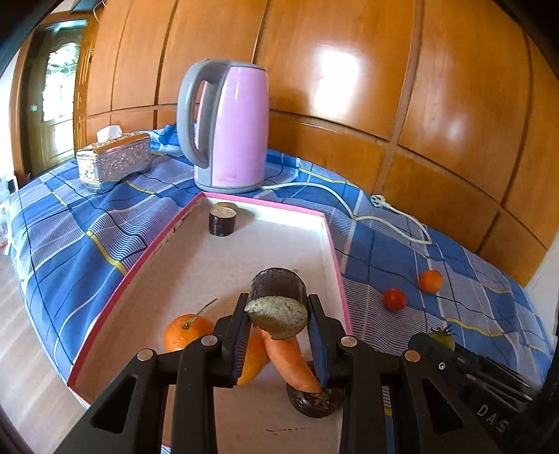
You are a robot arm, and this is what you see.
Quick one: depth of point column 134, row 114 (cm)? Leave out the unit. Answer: 60.1
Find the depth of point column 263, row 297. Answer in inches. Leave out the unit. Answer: 3.9
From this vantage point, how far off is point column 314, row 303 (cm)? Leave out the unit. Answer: 10.7
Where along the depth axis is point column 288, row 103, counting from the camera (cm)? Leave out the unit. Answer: 45.4
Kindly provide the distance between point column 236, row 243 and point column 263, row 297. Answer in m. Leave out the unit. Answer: 0.170
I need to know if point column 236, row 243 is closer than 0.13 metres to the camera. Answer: nope
